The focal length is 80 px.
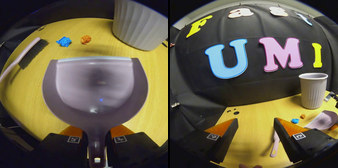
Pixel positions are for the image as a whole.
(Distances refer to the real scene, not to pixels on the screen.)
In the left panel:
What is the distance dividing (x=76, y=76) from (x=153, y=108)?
205 millimetres

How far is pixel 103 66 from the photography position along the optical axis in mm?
153

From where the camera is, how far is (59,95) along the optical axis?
0.513 feet

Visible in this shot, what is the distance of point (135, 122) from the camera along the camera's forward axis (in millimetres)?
114

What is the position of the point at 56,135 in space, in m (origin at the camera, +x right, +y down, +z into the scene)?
(-0.038, 0.070, 0.067)

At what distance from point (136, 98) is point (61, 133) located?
0.142m

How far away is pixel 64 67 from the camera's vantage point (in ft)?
0.550

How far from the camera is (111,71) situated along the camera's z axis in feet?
0.487

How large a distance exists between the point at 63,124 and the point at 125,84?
169 mm

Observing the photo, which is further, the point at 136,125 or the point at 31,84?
the point at 31,84

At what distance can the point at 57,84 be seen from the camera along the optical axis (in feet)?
0.536

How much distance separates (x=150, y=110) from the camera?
11.2 cm

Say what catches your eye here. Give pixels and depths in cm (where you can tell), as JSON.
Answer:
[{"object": "blue paper wad", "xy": [64, 41], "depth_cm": 17.7}, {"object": "orange paper wad", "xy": [86, 39], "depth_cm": 17.0}, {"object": "pale lilac dustpan", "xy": [95, 91], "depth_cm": 14.7}, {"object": "small broom", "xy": [21, 58]}]

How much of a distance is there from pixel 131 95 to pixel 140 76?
49 millimetres

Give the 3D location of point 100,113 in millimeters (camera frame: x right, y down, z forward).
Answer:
(31, 65, 132)

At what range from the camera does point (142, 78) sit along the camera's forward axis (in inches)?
4.53
